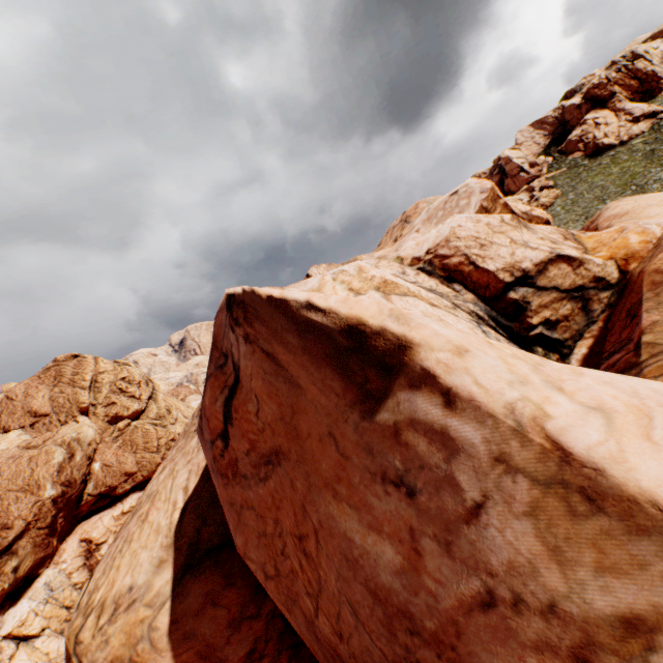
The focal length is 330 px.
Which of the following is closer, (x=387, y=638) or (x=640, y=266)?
(x=387, y=638)

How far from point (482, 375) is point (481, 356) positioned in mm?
305

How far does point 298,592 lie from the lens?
255 inches

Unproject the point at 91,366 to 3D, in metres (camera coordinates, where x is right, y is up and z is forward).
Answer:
(-40.69, -5.89, 56.25)

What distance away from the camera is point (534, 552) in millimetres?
3121

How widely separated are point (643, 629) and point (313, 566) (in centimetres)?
422

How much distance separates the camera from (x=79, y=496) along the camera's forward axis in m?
48.5

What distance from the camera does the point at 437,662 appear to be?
12.1ft

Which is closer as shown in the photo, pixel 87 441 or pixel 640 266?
pixel 640 266

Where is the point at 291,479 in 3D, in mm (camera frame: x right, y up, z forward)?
(-648, -2397, 5383)

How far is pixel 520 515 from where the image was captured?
10.4 feet

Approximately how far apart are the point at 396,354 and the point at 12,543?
5751cm

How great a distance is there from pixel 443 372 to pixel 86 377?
218 feet

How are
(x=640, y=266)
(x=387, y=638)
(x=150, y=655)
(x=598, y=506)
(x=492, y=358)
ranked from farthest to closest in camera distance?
(x=640, y=266) > (x=150, y=655) > (x=387, y=638) > (x=492, y=358) > (x=598, y=506)

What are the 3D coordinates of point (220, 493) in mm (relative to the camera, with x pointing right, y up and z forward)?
(-2792, -4065, 8312)

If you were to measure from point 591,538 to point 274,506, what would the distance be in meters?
5.05

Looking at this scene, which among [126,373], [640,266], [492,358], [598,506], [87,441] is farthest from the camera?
[126,373]

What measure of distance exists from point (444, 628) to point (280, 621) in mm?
8046

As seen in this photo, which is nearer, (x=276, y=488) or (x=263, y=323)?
(x=263, y=323)

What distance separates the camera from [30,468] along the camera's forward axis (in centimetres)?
4200

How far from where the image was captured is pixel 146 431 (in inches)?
2183

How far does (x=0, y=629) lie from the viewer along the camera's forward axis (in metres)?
37.9

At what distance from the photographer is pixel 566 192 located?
61.9 meters
